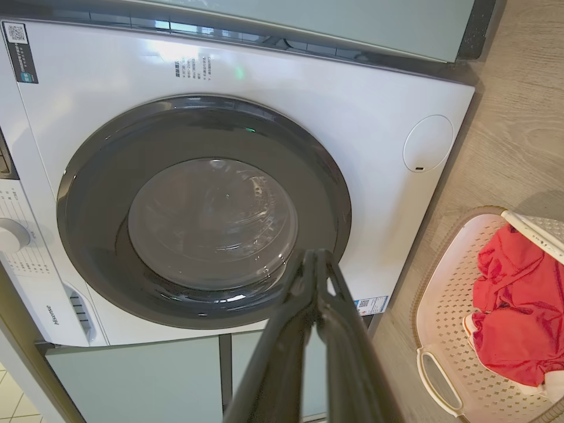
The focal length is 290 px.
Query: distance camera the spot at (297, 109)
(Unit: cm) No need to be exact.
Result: 46
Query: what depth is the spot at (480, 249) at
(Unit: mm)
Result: 421
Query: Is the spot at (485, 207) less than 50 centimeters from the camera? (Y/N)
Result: Y
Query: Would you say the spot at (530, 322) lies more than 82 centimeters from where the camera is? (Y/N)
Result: N
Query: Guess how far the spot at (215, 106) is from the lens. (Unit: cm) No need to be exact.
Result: 41
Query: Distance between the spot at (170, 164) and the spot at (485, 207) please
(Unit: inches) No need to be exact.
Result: 18
